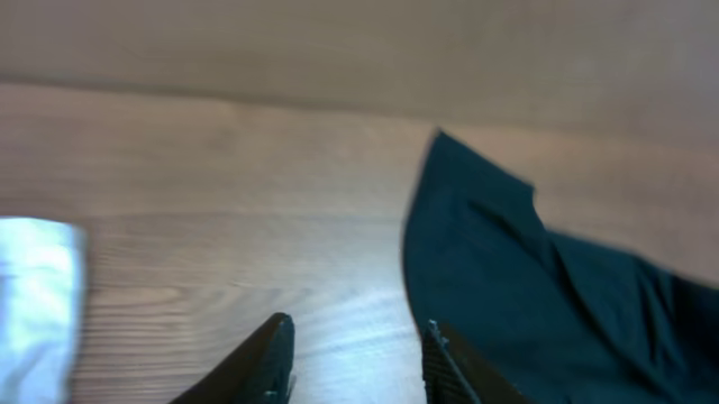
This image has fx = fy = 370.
the spot at [634, 295] depth estimate (mm): 440
distance from the spot at [634, 295] to the spot at [485, 88] (mm): 317
distance from the spot at [317, 235] to the spot at [601, 64] (mm): 409
the spot at [317, 235] depth estimate (mm): 427
estimated depth of the spot at [235, 67] (mm): 440
estimated depth of the spot at [485, 88] (mm): 481
the spot at [636, 248] z distance from camera (mm): 496
